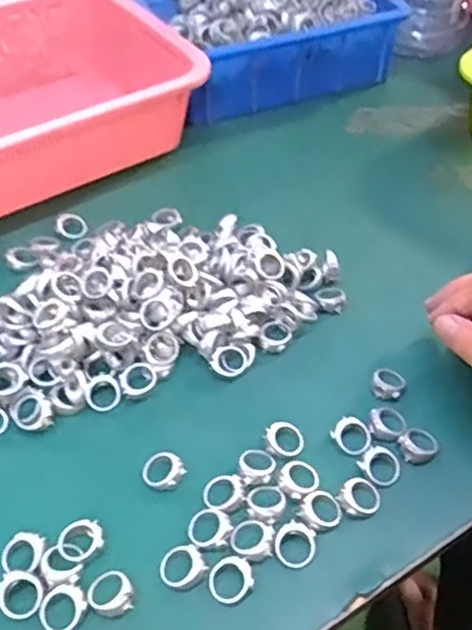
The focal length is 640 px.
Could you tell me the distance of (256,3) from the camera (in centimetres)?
60.7

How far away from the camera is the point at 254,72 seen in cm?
59.4

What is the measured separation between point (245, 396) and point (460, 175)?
0.968ft

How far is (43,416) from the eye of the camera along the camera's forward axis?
38.5 cm

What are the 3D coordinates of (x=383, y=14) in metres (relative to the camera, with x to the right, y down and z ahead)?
(0.139, -0.280, 0.609)

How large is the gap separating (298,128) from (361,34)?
10.9 centimetres

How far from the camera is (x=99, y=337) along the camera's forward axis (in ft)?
1.331

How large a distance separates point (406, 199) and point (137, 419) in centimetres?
30.2

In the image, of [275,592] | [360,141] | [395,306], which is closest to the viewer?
[275,592]

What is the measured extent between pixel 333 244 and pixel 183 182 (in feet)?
0.497

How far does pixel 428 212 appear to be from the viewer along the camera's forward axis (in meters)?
0.529

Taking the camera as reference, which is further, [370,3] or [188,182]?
[370,3]

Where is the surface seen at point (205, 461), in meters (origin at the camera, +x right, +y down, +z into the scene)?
(-0.018, 0.085, 0.368)

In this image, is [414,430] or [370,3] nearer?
[414,430]

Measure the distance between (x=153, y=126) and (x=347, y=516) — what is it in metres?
0.364

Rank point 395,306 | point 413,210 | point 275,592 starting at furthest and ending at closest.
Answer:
point 413,210 > point 395,306 > point 275,592

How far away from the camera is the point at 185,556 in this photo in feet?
1.075

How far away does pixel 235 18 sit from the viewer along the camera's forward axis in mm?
604

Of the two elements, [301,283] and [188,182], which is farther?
[188,182]

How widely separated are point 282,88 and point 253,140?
0.067 metres

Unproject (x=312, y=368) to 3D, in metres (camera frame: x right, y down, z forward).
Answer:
(0.051, 0.036, 0.422)

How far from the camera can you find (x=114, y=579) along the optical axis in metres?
0.320

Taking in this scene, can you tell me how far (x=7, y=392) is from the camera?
1.296 feet
